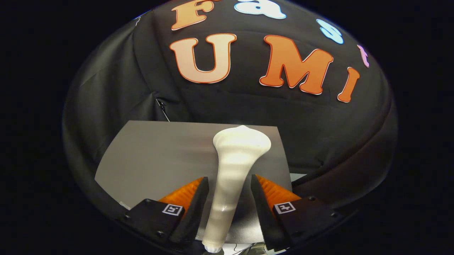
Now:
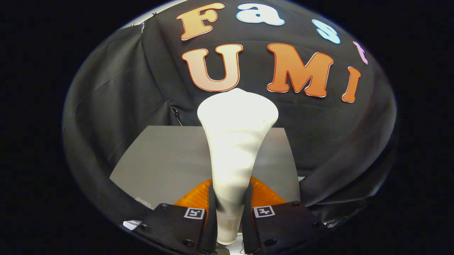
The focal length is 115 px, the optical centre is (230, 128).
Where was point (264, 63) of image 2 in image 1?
[258, 55]
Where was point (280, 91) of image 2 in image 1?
[273, 85]
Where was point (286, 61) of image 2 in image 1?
[283, 55]
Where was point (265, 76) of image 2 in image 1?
[258, 68]
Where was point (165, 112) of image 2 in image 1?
[150, 104]
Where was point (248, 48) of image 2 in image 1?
[242, 38]
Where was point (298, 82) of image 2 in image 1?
[293, 77]
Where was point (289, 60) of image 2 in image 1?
[286, 54]
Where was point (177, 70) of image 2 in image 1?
[165, 62]
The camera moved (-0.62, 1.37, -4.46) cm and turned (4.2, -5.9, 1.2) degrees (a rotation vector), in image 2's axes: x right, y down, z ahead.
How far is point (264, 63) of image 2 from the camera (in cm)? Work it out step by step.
In image 1: (258, 55)
Lens distortion: too large to triangulate
Depth ≈ 46.3 cm
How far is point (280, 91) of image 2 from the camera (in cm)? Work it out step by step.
In image 1: (273, 85)
Lens distortion: too large to triangulate
Depth ≈ 54.9 cm
